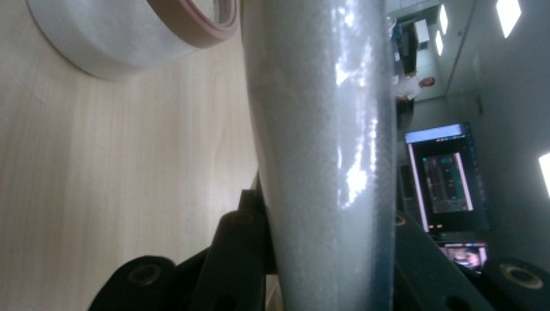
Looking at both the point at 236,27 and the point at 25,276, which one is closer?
the point at 25,276

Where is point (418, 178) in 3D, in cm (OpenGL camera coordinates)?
(162.4, -25.7, -317.7)

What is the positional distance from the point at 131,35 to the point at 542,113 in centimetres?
363.2

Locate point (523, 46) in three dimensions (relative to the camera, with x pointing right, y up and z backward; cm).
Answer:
(247.1, 109.0, -278.6)

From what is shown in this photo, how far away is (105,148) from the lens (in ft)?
0.599

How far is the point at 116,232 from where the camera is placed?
0.182 m

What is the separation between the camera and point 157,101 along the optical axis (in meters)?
0.231

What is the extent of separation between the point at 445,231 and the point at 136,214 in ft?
11.659

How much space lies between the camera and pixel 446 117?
350.8 cm

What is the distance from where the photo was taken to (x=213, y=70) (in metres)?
0.314

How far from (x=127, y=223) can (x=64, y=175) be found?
0.168ft

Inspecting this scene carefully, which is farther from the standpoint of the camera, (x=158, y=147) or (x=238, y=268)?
(x=158, y=147)

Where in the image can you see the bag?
(324, 149)

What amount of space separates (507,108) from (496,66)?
0.487 m

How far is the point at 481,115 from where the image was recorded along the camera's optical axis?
3.309m

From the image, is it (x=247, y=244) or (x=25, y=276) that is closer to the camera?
(x=247, y=244)

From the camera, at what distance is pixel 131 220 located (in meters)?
0.193

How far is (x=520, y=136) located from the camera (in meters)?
2.871
